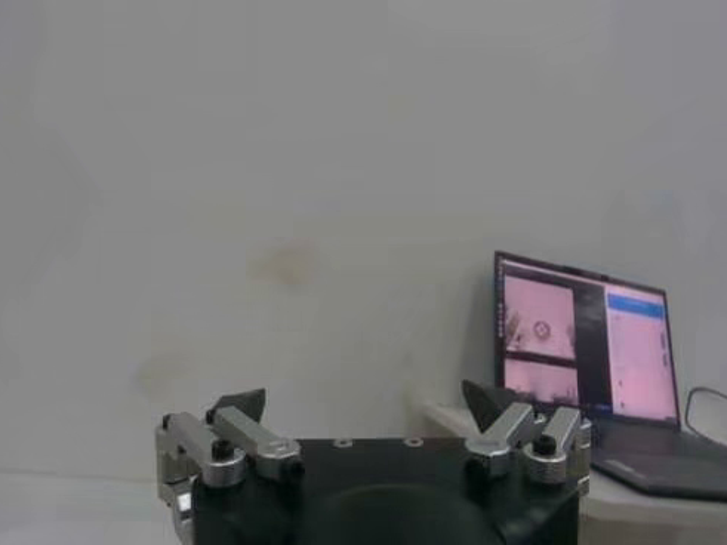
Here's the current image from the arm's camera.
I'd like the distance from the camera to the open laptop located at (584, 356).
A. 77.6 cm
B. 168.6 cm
A
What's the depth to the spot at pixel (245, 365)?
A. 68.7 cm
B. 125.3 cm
A
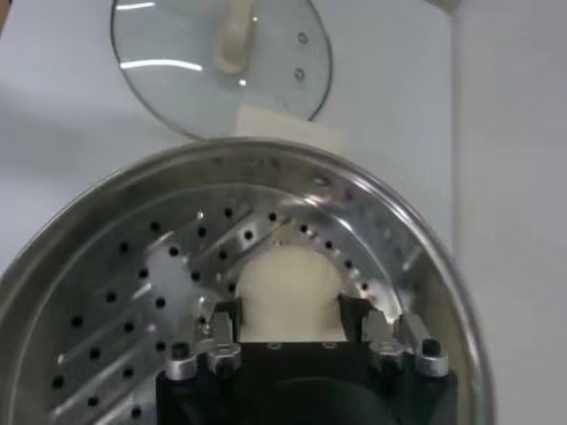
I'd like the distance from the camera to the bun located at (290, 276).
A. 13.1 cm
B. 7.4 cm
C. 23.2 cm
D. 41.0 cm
C
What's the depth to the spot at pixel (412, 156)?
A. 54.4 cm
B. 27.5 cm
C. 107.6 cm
A
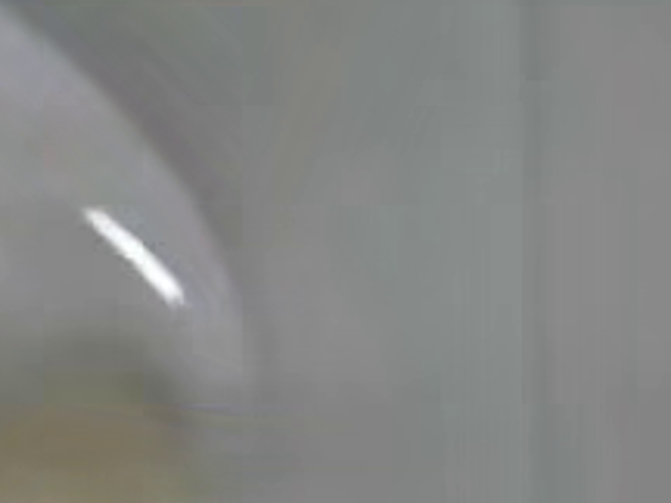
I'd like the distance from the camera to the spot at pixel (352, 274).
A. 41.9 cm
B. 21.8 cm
A
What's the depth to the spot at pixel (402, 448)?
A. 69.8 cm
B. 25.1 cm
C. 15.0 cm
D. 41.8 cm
D
